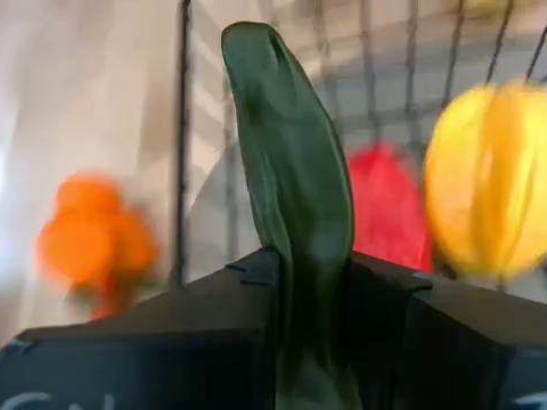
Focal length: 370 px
### Tell me the distance from the camera to the point at (124, 294). Use centimeters. Format: JSON
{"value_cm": 25.3}

### Compute the depth of the dark green cucumber located at (294, 181) in camera coordinates. Use centimeters. Format: JSON
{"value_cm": 10.2}

### Which object lies further away from the lens, the point at (263, 178) or the point at (445, 38)? Format: JSON
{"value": "point at (445, 38)"}

### Please tell me the depth of the point at (467, 19) as seen from the camera. Use centimeters. Format: JSON
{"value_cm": 27.4}

### How far back from the point at (396, 167) is the point at (227, 186) along the optical axis (centimeters)? Format: JSON
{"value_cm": 10.0}

### How far is the point at (398, 63) from me, looking through this camera (centimeters)? Format: JSON
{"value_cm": 27.7}

